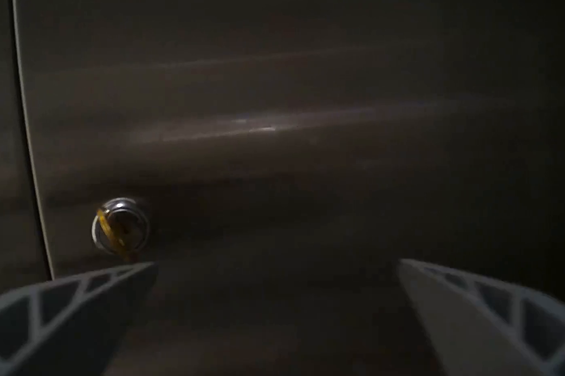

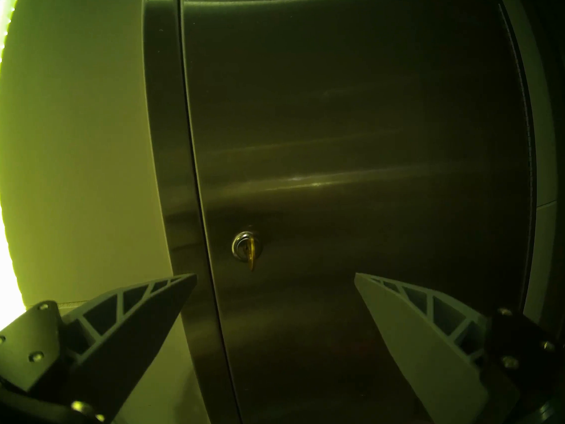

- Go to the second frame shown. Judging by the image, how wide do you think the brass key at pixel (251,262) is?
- 0.021 m.
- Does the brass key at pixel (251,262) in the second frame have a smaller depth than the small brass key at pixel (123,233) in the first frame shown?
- No.
